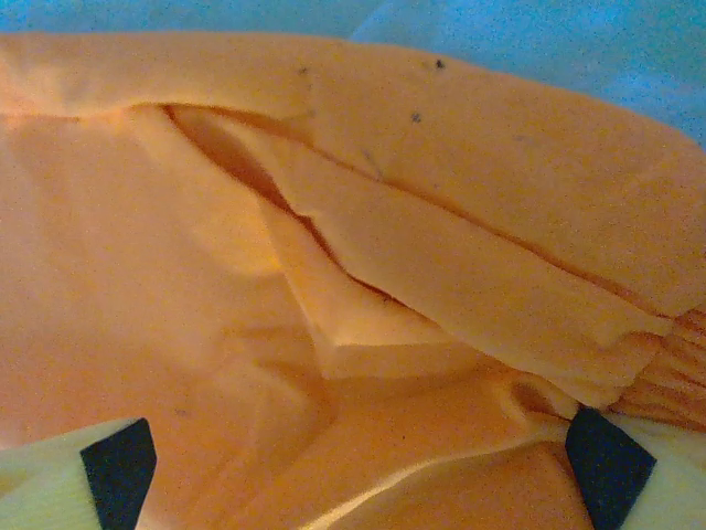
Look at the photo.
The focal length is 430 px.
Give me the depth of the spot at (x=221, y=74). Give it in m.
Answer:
0.119 m.
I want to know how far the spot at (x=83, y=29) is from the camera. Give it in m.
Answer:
0.142 m.
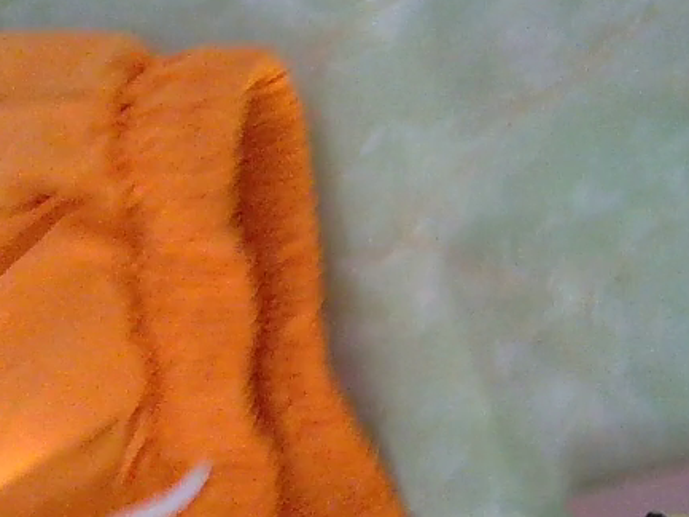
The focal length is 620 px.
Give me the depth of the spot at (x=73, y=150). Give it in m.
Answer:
0.182 m.
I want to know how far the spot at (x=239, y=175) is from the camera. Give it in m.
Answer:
0.175 m.
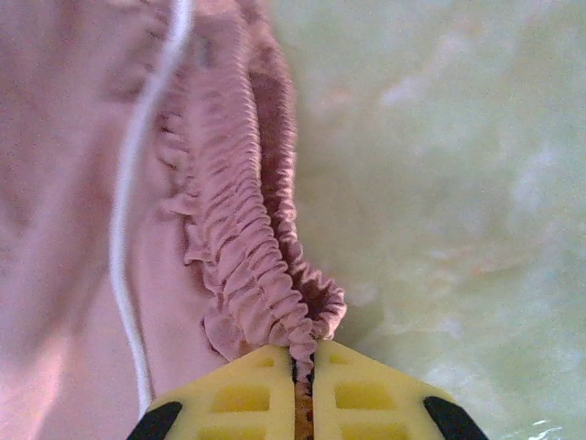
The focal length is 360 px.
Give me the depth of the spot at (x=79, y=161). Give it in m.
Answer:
0.179 m.
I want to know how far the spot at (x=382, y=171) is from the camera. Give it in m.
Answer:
0.134 m.
